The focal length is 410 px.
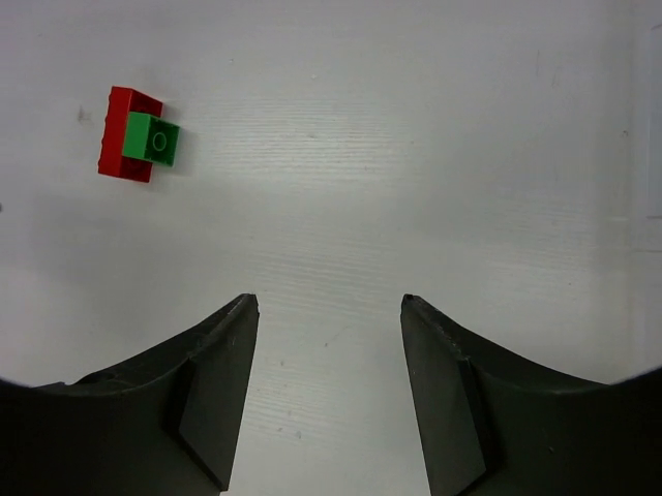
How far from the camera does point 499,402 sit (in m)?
0.063

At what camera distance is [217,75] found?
0.295 m

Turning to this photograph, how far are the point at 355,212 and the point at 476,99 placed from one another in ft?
0.327

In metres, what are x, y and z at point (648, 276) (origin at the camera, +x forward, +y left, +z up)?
(0.218, -0.174, -0.016)

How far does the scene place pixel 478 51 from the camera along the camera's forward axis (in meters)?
0.242

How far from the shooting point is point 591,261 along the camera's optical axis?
0.226m

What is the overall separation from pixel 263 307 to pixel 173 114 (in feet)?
0.529

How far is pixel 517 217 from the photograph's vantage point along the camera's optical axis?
237 mm

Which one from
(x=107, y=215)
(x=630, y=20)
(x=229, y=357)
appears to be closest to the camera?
(x=229, y=357)

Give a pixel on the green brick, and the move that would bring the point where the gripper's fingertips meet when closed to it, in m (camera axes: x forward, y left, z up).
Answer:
(153, 140), offset (0.134, 0.121, 0.095)

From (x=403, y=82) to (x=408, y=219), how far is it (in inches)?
3.42

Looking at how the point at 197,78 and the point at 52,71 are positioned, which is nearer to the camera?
the point at 197,78

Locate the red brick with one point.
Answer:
(115,150)

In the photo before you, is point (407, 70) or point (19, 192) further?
point (19, 192)

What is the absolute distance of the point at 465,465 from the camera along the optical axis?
0.079 metres

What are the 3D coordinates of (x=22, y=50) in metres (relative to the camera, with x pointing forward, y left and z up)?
(0.351, 0.265, 0.171)

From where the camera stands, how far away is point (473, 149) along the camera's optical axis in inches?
9.61

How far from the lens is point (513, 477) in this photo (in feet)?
0.209

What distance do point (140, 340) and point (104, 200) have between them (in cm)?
11.6
